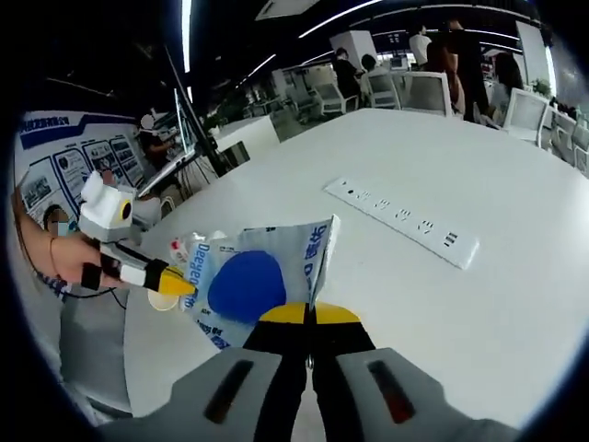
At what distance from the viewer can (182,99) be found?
573 mm

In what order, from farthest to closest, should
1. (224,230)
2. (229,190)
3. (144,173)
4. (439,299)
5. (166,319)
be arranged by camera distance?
(144,173) > (229,190) > (224,230) > (166,319) > (439,299)

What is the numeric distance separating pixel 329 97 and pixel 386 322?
10.480ft

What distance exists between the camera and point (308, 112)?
14.015 ft

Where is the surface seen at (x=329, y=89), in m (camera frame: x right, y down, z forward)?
(0.365, -1.959, 2.602)

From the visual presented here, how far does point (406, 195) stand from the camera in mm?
298

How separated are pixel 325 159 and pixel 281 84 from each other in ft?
16.585

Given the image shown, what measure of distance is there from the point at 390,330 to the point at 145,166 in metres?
5.261

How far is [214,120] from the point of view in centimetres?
241.3

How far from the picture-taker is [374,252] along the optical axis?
0.785 feet

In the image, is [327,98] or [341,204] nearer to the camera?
[341,204]

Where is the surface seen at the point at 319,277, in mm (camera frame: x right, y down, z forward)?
(9, 40, 117)

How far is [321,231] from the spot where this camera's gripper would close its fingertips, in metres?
0.045

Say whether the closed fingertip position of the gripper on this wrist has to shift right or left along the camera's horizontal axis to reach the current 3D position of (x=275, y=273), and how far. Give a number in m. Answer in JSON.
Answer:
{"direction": "left", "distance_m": 0.036}

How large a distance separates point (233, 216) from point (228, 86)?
4983 millimetres

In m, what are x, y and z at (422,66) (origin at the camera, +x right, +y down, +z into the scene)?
(0.928, -1.169, 0.989)

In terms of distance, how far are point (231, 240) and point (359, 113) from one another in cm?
86.4

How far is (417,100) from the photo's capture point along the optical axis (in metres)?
1.058

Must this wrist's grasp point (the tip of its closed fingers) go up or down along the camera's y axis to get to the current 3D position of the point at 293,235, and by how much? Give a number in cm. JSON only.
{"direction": "up", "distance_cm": 3.7}

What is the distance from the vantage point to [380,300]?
187mm

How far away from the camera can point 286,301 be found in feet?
0.438

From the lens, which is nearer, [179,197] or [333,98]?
[179,197]

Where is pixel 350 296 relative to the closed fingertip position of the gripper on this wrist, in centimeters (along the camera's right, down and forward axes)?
(3.9, 3.8, 7.7)

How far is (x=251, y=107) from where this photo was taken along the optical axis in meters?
4.344

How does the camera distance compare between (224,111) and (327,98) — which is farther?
(224,111)

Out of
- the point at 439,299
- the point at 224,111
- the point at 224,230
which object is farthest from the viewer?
the point at 224,111

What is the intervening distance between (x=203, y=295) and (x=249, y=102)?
17.036 feet
